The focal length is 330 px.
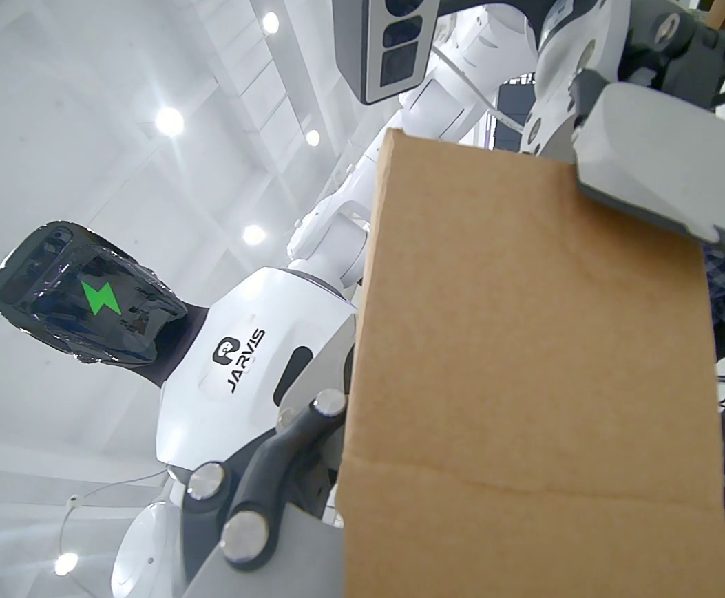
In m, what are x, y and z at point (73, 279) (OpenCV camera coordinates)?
(-0.367, -0.026, 0.418)

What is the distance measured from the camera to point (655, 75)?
0.274 ft

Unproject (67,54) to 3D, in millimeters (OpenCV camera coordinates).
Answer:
(-2922, -2413, 3125)

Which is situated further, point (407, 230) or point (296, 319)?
point (296, 319)

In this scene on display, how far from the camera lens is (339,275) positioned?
1.737 ft

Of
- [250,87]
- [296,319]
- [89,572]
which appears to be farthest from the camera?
[250,87]

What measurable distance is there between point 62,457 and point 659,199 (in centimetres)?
515.3

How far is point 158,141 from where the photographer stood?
3.814 m

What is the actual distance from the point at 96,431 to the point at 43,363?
3.238 feet

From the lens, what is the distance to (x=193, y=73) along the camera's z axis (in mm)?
3956

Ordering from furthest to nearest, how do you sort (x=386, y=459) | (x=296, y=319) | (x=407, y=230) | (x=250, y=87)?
(x=250, y=87), (x=296, y=319), (x=407, y=230), (x=386, y=459)

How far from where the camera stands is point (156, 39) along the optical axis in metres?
3.631

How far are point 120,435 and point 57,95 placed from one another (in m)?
3.746

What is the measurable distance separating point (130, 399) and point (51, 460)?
953 millimetres

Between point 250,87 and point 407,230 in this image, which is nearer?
point 407,230

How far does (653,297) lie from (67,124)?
15.636 feet

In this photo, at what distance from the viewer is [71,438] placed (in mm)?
3637

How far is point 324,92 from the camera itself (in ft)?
16.512

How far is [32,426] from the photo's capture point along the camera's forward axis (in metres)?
3.370

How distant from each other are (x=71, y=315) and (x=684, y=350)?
0.558 metres

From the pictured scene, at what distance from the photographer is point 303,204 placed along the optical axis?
5360 mm

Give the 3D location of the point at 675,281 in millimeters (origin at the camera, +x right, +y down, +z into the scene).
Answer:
(73, -4, 69)
